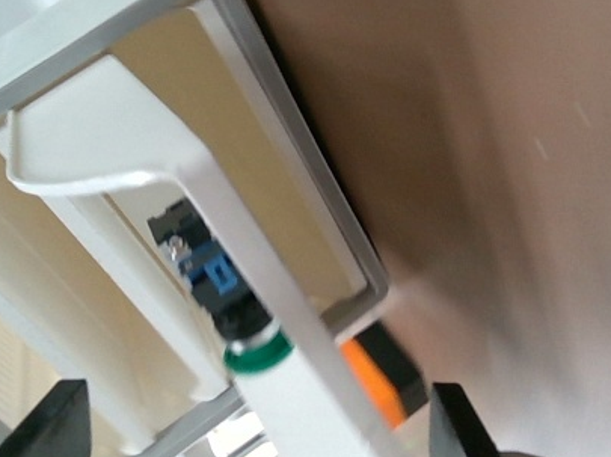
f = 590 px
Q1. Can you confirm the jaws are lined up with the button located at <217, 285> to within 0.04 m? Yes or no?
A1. yes

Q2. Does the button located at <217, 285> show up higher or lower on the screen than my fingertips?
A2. higher

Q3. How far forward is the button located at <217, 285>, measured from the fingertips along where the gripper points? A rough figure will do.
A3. 9 cm

